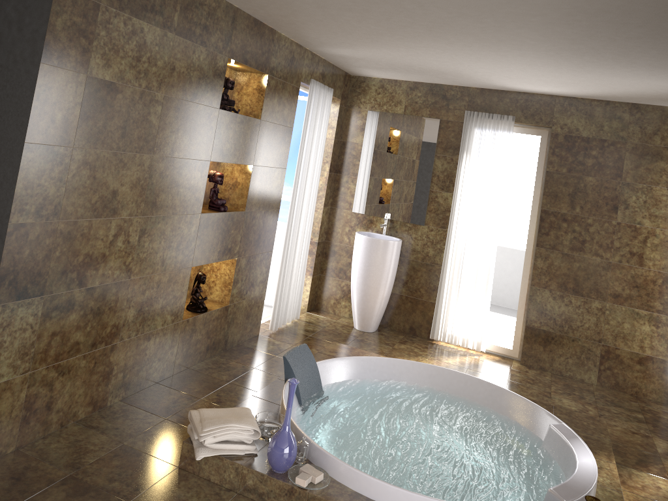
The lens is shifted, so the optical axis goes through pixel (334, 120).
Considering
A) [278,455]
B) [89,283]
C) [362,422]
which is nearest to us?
[278,455]

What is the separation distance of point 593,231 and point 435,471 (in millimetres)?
2940

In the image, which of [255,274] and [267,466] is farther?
[255,274]

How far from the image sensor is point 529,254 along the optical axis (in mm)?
5316

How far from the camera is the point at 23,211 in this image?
8.23 ft

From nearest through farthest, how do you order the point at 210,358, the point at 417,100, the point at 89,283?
1. the point at 89,283
2. the point at 210,358
3. the point at 417,100

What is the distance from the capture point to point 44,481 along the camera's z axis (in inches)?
95.8

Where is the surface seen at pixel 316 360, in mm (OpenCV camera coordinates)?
(-129, 1727, 4064)

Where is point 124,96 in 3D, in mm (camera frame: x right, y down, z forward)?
(-1112, -131, 2999)

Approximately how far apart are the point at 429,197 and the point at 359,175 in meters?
0.76

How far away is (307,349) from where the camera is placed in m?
3.72

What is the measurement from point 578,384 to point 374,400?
2.26 meters

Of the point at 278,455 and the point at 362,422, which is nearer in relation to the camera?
the point at 278,455

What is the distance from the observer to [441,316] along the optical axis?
539cm

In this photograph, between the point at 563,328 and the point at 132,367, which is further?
the point at 563,328

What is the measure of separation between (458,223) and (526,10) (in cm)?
294

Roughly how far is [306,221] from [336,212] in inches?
27.5

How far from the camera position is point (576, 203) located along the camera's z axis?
5.13 metres

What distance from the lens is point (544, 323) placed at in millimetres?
5104

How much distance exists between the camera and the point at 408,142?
5754mm

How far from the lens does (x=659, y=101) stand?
481 centimetres

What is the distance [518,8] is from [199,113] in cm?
203

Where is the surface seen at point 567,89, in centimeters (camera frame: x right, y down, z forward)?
(203, -28, 492)
